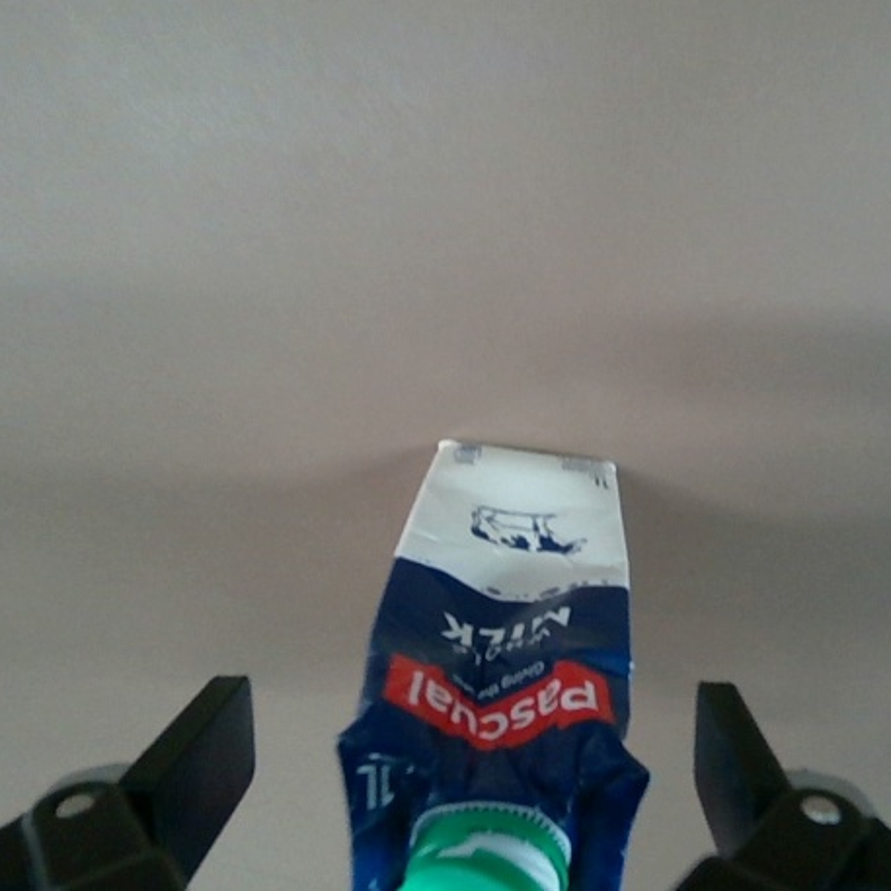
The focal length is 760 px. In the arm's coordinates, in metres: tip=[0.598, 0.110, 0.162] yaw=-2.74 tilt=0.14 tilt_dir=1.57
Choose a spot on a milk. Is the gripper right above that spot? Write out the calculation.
Milk: pixel (513, 689)
Going straight down, the gripper lands at: (486, 675)
Offset right in the image ≈ 0.007 m
Offset up in the image ≈ -0.002 m
Image right, in the arm's axes = (cos(yaw), sin(yaw)) = (cos(-2.74), sin(-2.74)) = (-0.920, -0.391)
Image up, in the arm's axes = (-sin(yaw), cos(yaw)) = (0.391, -0.920)
Move = offset right × image right + offset up × image up = 0.007 × (-0.920, -0.391) + (-0.002) × (0.391, -0.920) = (-0.007, -0.001) m
Target = tip + move = (0.598, 0.110) + (-0.007, -0.001) = (0.591, 0.109) m
Distance to move = √((-0.007)² + (-0.001)²) = 0.007 m
Lined up (within 0.02 m)? 0.007 < 0.02, so yes
